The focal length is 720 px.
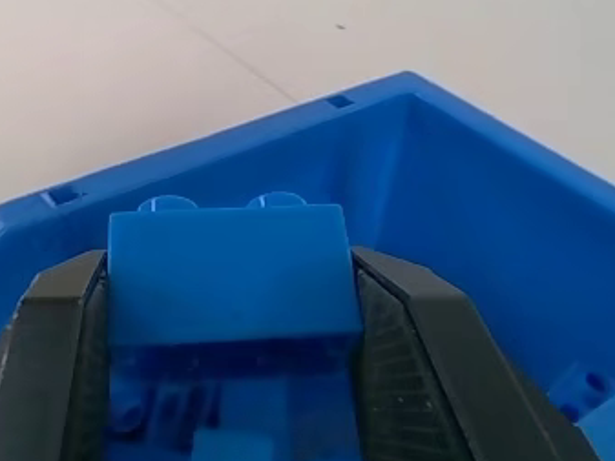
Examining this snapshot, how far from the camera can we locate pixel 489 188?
21.5cm

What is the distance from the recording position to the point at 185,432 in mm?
180

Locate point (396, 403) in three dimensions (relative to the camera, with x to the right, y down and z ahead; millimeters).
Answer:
(9, 18, 76)

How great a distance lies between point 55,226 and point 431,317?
0.11 metres

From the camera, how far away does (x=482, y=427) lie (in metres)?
0.07

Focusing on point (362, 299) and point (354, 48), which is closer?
point (362, 299)

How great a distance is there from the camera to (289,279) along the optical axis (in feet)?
0.31

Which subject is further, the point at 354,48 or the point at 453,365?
the point at 354,48

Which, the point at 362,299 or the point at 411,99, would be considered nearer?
the point at 362,299

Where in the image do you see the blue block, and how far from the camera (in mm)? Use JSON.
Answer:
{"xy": [227, 274], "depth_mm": 93}

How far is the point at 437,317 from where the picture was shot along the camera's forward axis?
77 mm

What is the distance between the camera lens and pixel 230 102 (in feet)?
1.21

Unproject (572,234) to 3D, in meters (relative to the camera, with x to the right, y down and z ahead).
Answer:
(0.067, 0.001, 0.199)

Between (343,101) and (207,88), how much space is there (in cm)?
18.4

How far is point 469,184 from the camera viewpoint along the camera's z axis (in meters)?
0.22

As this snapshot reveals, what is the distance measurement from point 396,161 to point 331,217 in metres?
0.14

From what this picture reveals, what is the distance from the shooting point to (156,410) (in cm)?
18.2
